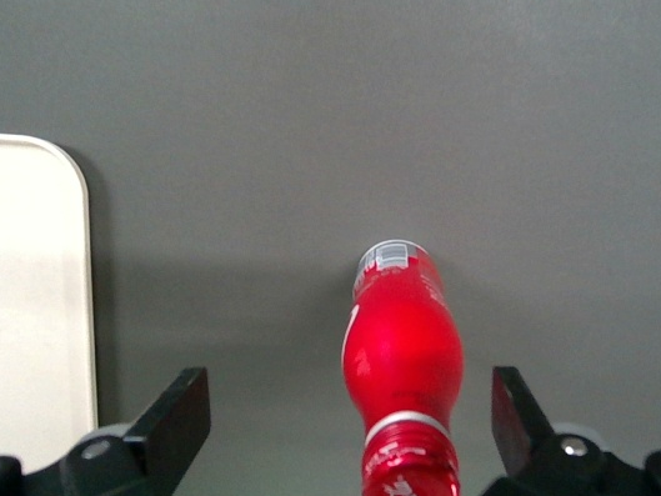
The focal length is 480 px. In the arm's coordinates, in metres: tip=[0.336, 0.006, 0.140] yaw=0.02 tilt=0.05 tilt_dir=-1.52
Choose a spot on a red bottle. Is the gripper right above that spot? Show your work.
Red bottle: at (401, 347)
Going straight down, the gripper lands at: (351, 329)
Gap right in the picture ≈ 0.019 m
Gap up in the picture ≈ 0.002 m
Picture right, in the arm's axes = (cos(yaw), sin(yaw)) = (cos(0.02), sin(0.02)) = (1.000, 0.020)
Picture up, in the arm's axes = (-sin(yaw), cos(yaw)) = (-0.020, 1.000)
Move = gap right × picture right + gap up × picture up = 0.019 × (1.000, 0.020) + 0.002 × (-0.020, 1.000) = (0.019, 0.002) m
New position = tip + move = (0.336, 0.006) + (0.019, 0.002) = (0.355, 0.008) m
Length of the move = √(0.019² + 0.002²) = 0.019 m
Lined up (within 0.02 m)? 0.019 < 0.02, so yes
